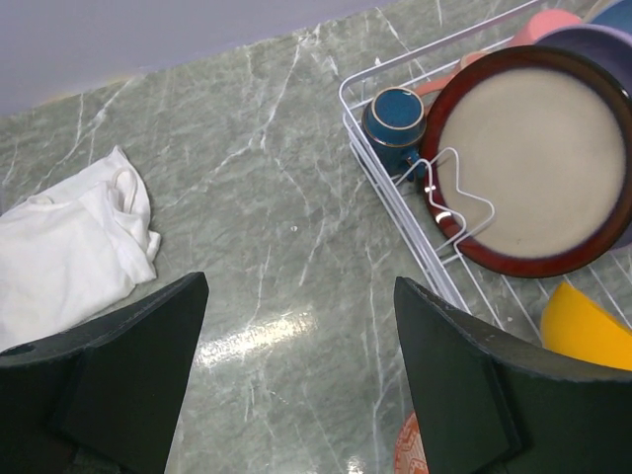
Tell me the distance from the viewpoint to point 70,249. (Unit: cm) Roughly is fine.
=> 43 centimetres
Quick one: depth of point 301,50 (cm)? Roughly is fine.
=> 52 centimetres
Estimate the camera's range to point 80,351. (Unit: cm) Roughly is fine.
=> 7 centimetres
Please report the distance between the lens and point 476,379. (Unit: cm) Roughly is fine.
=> 8 centimetres
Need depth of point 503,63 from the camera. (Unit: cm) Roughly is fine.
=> 33 centimetres
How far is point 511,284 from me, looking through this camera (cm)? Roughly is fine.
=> 43 centimetres
